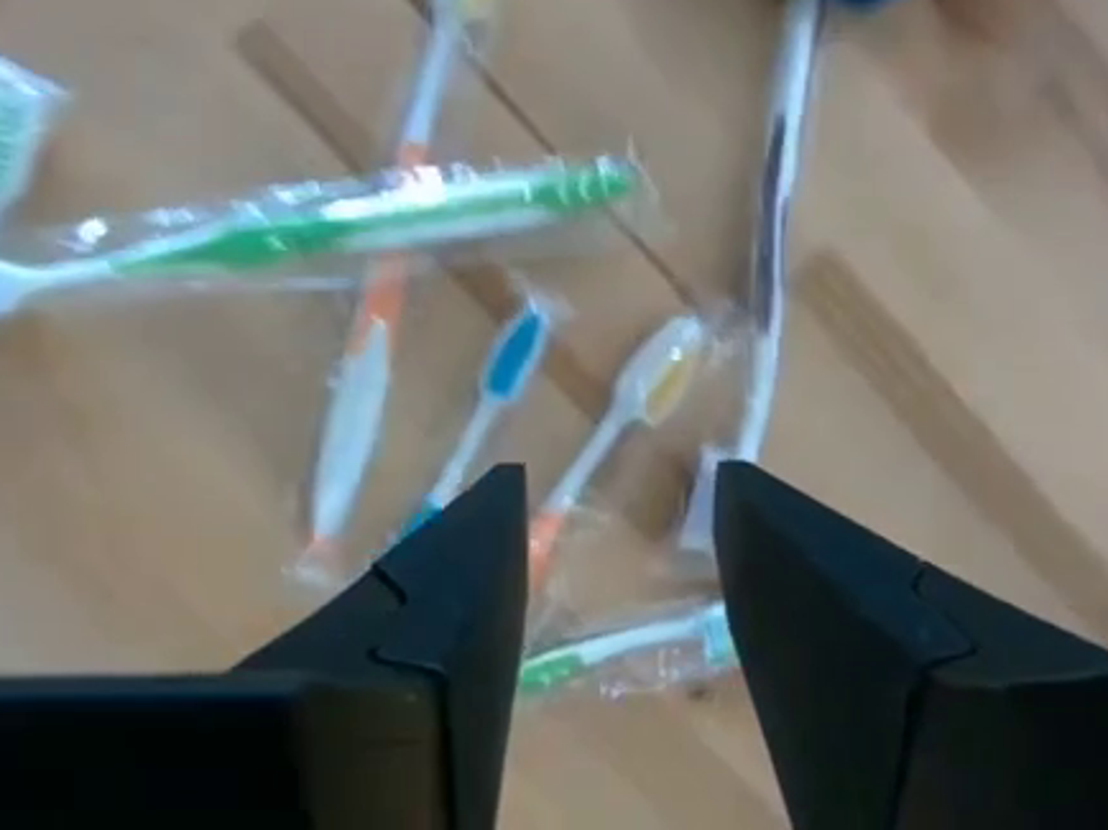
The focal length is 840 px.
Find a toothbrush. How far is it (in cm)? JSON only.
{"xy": [442, 208], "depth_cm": 21.6}
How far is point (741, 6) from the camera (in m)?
0.236
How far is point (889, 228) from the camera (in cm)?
24.7
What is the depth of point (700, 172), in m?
0.238
